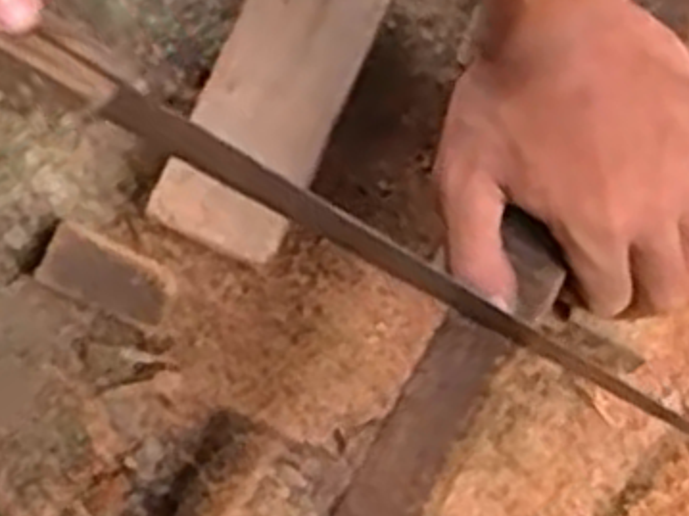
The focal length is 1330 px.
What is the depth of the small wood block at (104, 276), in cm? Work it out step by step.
Endpoints: (45, 247), (169, 309)
Real size ≈ 6.2 cm
Size in the image = √((169 - 45)² + (309 - 247)²) = 139 px
Depth = focal length × real size / size in the image = 1330 × 6.2 / 139 = 59.3 cm
